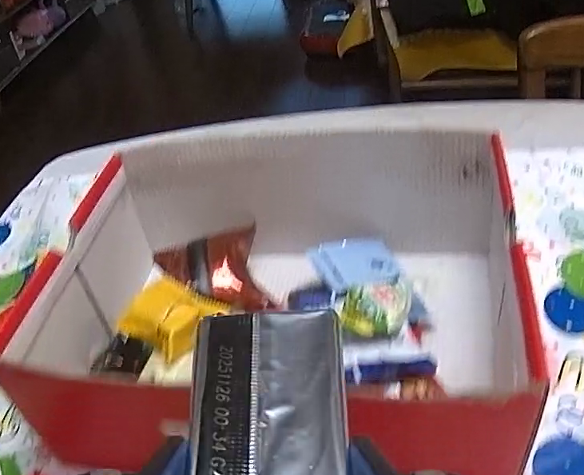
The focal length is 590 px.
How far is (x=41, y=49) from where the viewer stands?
338.2 centimetres

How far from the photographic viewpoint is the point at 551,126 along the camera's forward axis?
1.894 ft

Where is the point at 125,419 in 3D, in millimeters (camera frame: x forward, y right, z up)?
(284, -84, -91)

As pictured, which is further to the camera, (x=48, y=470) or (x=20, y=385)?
(x=48, y=470)

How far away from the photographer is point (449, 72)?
202.5cm

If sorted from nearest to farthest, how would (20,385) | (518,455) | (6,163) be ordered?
(518,455) → (20,385) → (6,163)

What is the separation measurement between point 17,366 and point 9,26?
356.7 centimetres

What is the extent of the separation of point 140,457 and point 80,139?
2.382 metres

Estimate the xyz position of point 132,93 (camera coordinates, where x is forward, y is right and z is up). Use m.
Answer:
(2.788, -0.770, 0.718)

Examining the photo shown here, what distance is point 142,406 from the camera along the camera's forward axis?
0.270m

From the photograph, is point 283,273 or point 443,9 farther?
point 443,9

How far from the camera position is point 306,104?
7.672 ft

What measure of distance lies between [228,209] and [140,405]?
0.214 m

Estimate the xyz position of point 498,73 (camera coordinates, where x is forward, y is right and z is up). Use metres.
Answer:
(1.999, 0.739, 0.603)

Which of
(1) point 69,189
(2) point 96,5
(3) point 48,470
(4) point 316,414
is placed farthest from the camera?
(2) point 96,5

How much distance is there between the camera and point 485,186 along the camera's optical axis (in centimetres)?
40.5

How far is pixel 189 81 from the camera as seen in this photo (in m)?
2.755

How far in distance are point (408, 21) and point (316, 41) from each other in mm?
826

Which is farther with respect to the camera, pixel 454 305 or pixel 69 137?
pixel 69 137

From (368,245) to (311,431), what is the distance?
31.5cm

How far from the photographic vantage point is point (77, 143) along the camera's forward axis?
96.70 inches

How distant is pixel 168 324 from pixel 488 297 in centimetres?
22.2

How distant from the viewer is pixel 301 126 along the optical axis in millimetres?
645
